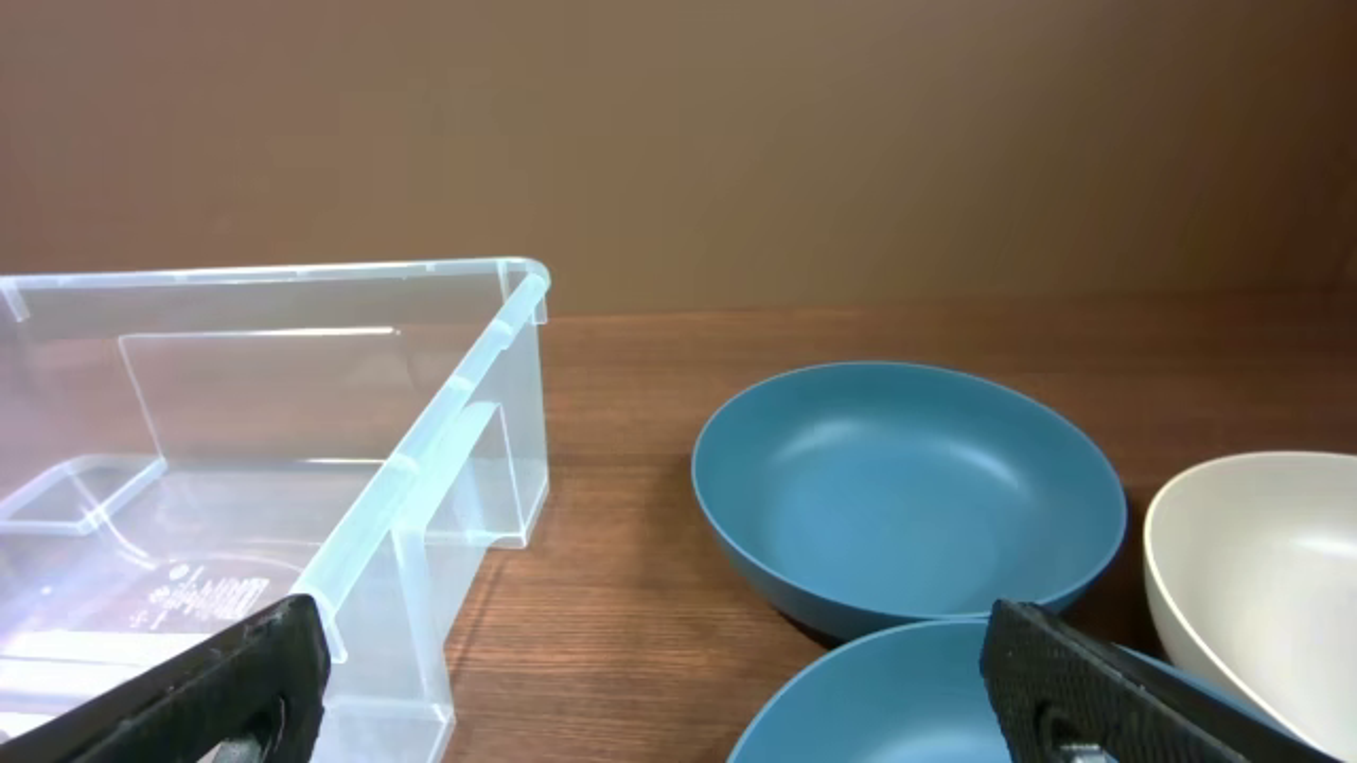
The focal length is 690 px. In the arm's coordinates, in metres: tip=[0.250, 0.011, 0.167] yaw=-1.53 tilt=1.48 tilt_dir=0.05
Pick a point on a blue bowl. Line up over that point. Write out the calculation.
Blue bowl: pixel (912, 499)
Where the gripper would land: below the image
Error right in the image ≈ 0.121 m
Error up in the image ≈ 0.235 m
Image right, in the arm's axes = (cos(yaw), sin(yaw)) = (cos(-1.53), sin(-1.53)) = (0.041, -0.999)
Image up, in the arm's axes = (-sin(yaw), cos(yaw)) = (0.999, 0.041)
Move = error right × image right + error up × image up = 0.121 × (0.041, -0.999) + 0.235 × (0.999, 0.041) = (0.240, -0.111) m
New position = tip + move = (0.250, 0.011) + (0.240, -0.111) = (0.490, -0.100) m
Distance to move = √(0.240² + (-0.111)²) = 0.264 m
Lined up to begin with (within 0.02 m)? 0.264 ≥ 0.02, so no
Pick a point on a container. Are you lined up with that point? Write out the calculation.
Container: pixel (276, 437)
Where the gripper would land: below the image
Error right in the image ≈ -0.271 m
Error up in the image ≈ 0.300 m
Image right, in the arm's axes = (cos(yaw), sin(yaw)) = (cos(-1.53), sin(-1.53)) = (0.041, -0.999)
Image up, in the arm's axes = (-sin(yaw), cos(yaw)) = (0.999, 0.041)
Move = error right × image right + error up × image up = -0.271 × (0.041, -0.999) + 0.300 × (0.999, 0.041) = (0.289, 0.283) m
New position = tip + move = (0.250, 0.011) + (0.289, 0.283) = (0.539, 0.294) m
Distance to move = √(0.289² + 0.283²) = 0.404 m
Lined up (within 0.02 m)? 0.404 ≥ 0.02, so no
